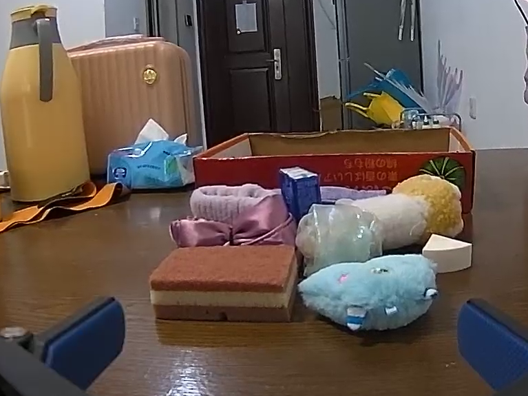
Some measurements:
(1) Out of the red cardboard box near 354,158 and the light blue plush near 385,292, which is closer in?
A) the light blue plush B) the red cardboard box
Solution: A)
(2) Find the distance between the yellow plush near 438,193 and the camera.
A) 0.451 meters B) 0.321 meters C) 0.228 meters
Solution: A)
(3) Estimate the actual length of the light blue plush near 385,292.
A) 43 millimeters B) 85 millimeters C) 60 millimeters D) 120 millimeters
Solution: B)
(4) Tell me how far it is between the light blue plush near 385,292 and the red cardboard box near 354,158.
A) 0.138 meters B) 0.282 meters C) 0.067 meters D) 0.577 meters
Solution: B)
